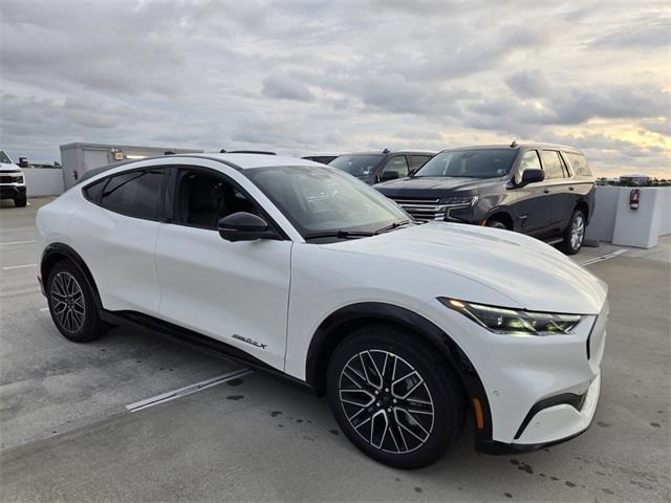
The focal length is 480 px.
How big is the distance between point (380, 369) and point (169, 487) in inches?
47.3

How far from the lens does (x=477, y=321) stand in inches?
87.0

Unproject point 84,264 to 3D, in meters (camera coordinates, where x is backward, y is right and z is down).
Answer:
(-3.97, -2.07, 0.11)

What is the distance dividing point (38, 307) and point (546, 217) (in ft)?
23.3

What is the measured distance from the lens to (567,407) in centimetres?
227

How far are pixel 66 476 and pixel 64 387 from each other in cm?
114

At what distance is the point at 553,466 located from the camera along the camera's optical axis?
259 centimetres

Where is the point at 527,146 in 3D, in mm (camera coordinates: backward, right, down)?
(-7504, 2991, -1638)

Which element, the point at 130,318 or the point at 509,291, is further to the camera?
the point at 130,318

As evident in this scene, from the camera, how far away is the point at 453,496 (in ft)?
7.77

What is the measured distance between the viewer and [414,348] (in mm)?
2355

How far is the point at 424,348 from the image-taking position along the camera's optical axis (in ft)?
7.68

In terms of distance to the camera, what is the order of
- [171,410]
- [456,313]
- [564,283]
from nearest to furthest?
1. [456,313]
2. [564,283]
3. [171,410]

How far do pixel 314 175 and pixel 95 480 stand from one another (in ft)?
7.67

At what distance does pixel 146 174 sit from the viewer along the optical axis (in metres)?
3.74

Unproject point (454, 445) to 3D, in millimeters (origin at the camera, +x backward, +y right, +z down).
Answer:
(-2764, 681, 1114)

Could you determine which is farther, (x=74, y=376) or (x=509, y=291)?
(x=74, y=376)

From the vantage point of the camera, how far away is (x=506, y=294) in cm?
229

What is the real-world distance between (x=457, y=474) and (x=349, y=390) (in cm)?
71

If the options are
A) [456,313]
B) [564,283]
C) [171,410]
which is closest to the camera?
[456,313]

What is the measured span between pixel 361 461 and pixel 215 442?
848 millimetres

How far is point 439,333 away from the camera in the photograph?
2.26 metres
